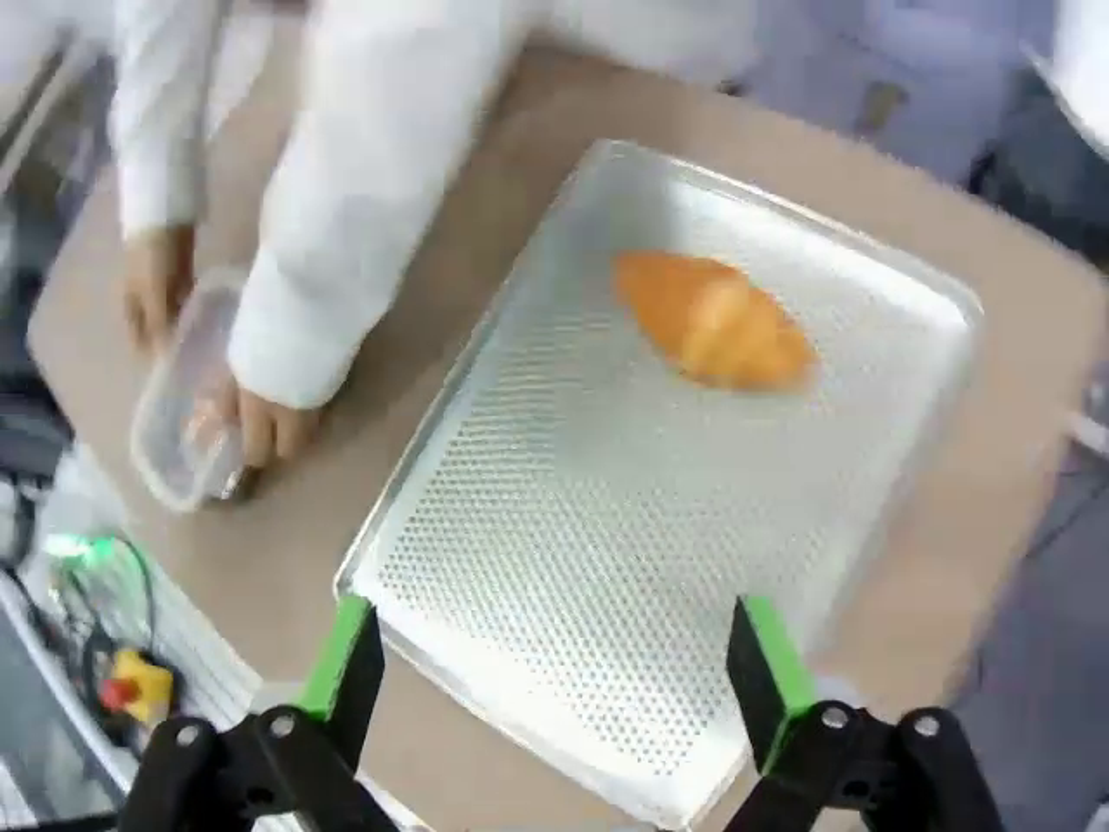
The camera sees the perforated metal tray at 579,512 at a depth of 16.2 inches.
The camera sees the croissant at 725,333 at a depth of 14.2 inches.
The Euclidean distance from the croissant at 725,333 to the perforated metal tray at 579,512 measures 5.8 inches.
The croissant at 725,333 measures 2.7 inches across.
